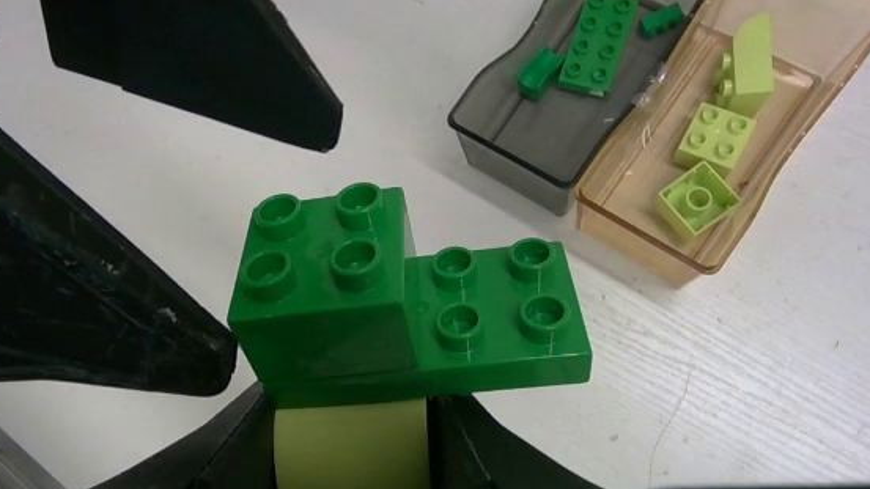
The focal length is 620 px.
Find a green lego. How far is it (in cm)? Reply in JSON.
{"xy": [608, 16], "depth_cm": 38.4}
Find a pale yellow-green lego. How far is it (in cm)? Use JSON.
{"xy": [744, 79], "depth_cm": 33.9}
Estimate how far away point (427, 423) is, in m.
0.125
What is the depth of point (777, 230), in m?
0.354
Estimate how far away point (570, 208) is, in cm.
36.7
